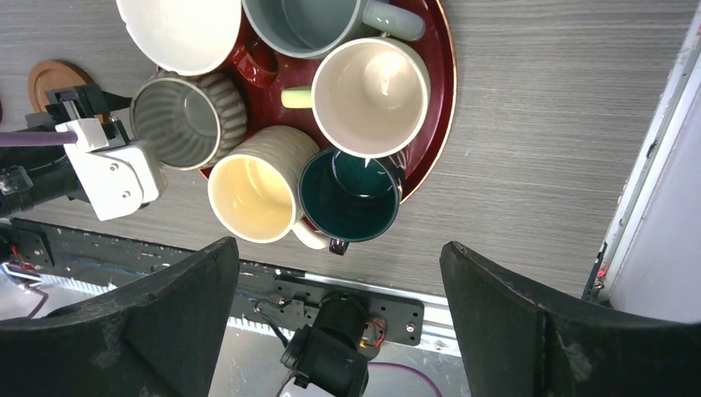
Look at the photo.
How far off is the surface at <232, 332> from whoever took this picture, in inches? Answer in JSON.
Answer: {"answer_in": 22.2}
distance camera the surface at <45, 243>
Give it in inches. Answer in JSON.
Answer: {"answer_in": 23.0}
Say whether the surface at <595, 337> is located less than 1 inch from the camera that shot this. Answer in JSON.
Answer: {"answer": false}
